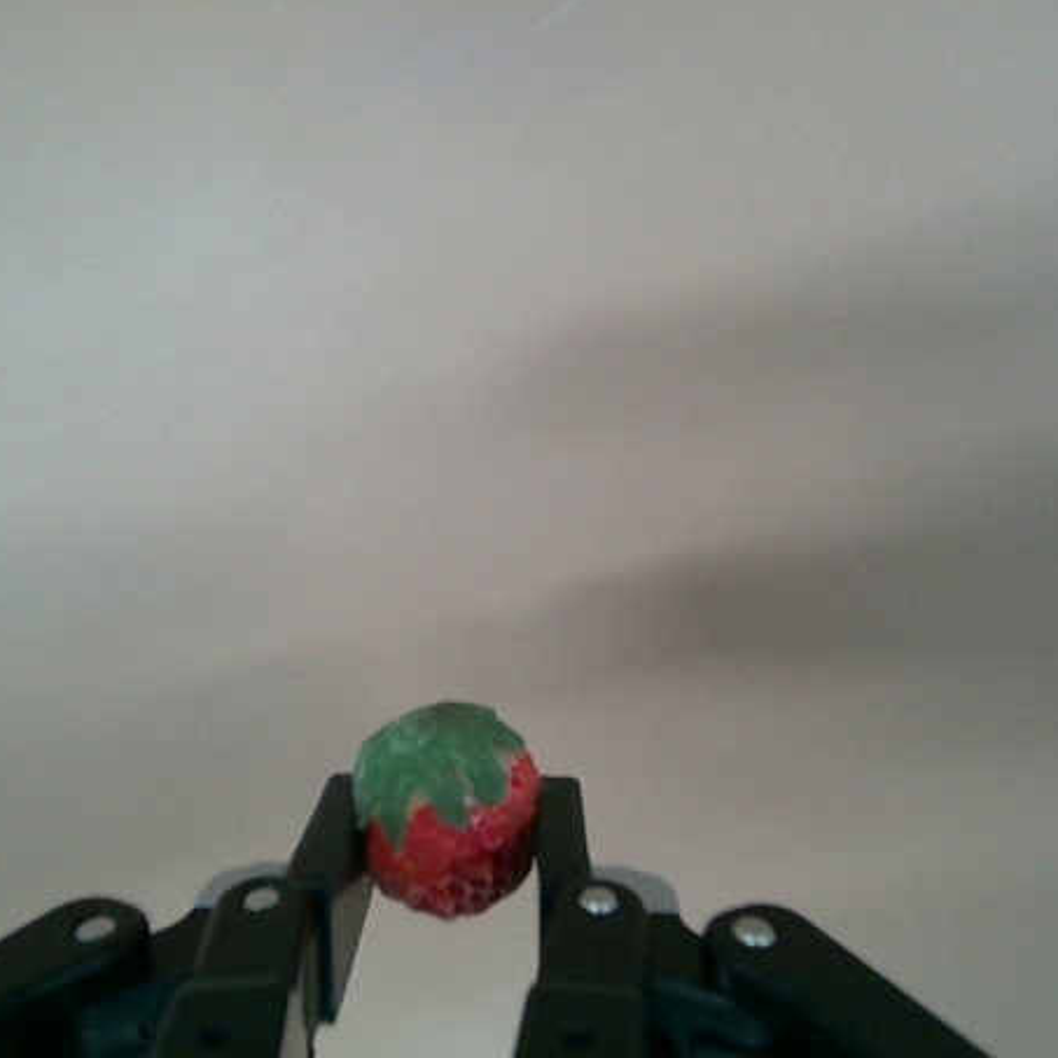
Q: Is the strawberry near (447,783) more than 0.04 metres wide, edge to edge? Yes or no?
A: no
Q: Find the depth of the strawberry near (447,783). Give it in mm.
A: about 139 millimetres
